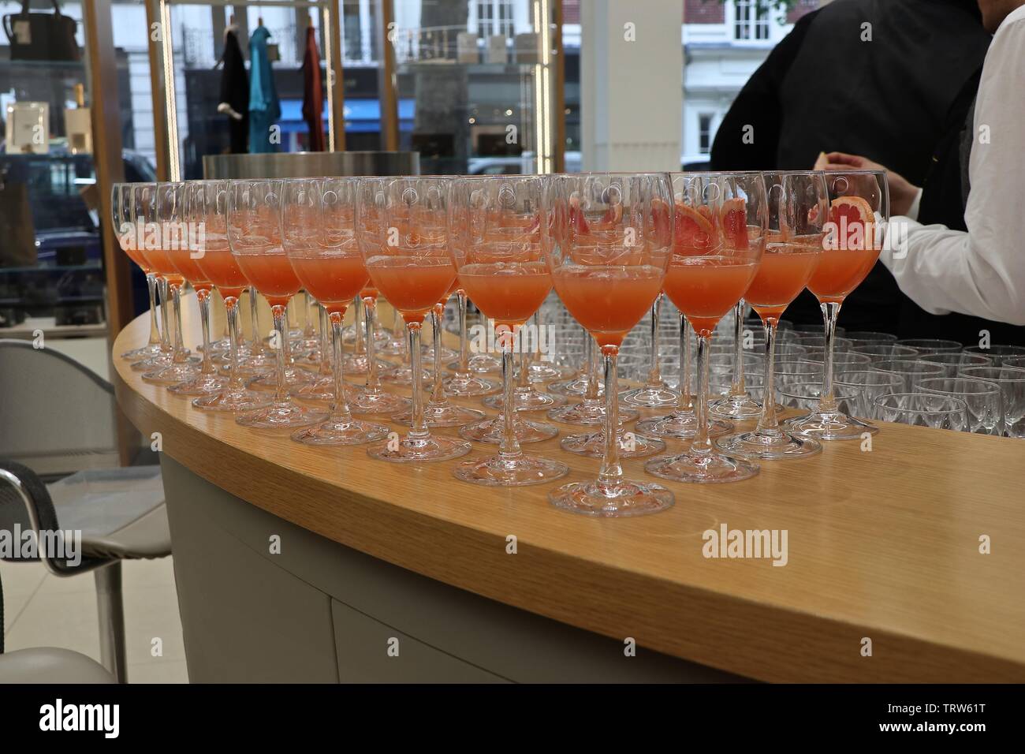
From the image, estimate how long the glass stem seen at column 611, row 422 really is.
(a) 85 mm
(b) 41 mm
(a) 85 mm

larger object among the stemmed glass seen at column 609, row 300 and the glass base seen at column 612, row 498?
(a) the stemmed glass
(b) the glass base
(a) the stemmed glass

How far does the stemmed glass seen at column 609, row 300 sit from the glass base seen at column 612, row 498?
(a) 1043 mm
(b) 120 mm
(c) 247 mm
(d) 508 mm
(b) 120 mm

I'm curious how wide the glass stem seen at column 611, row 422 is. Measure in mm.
8 mm

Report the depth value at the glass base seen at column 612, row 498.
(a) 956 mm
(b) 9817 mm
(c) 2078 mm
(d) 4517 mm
(a) 956 mm

